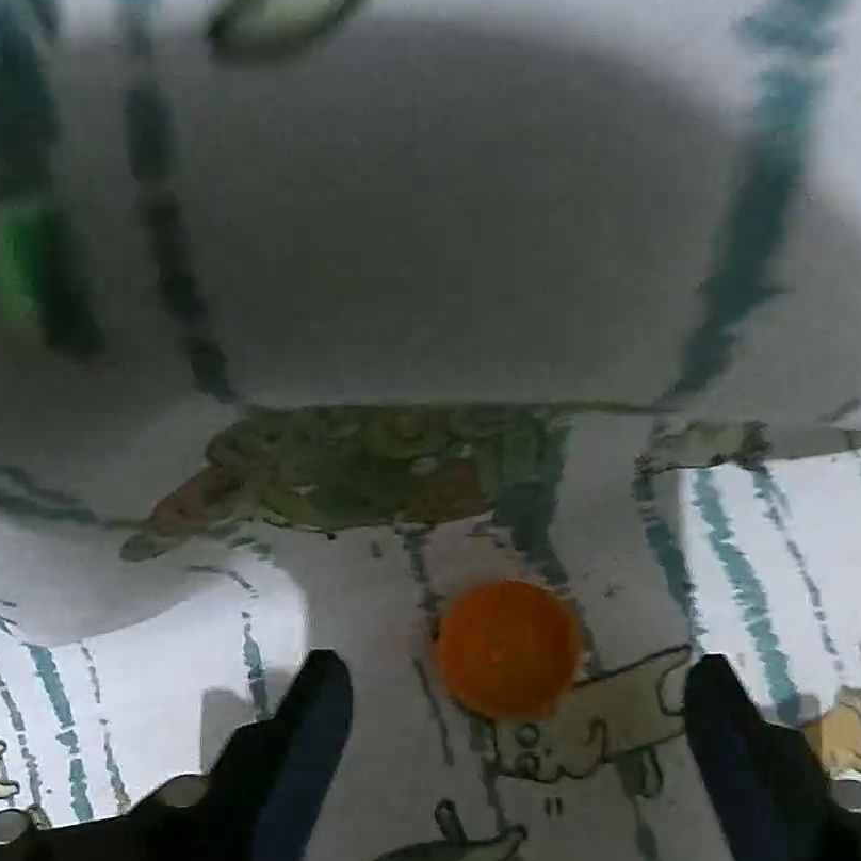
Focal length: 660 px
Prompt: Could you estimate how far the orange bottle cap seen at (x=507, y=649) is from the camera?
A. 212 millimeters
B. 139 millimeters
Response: B

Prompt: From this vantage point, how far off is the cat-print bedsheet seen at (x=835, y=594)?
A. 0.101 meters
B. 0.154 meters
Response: B

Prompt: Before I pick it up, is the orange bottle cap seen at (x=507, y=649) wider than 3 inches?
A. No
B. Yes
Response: A

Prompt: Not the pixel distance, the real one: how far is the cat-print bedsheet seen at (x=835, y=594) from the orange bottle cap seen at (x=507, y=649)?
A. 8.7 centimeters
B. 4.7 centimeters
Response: A

